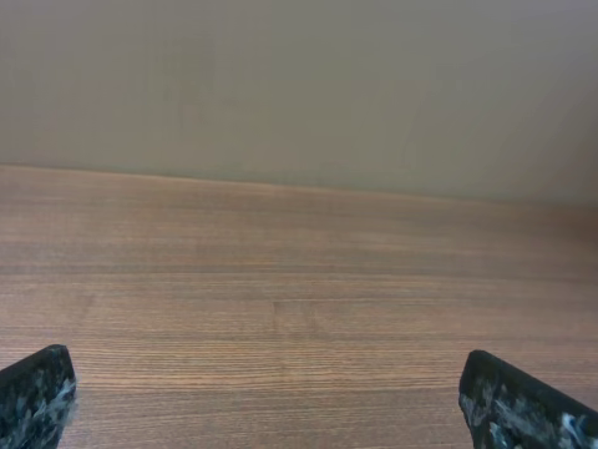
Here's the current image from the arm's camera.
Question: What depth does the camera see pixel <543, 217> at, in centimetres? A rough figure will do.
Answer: 70 cm

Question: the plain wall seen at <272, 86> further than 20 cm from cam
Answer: yes

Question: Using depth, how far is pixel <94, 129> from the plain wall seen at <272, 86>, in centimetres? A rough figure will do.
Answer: 26 cm

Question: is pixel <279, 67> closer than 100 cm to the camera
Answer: yes

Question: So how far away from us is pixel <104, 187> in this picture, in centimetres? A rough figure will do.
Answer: 53 cm

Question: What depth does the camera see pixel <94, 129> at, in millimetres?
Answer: 558 mm

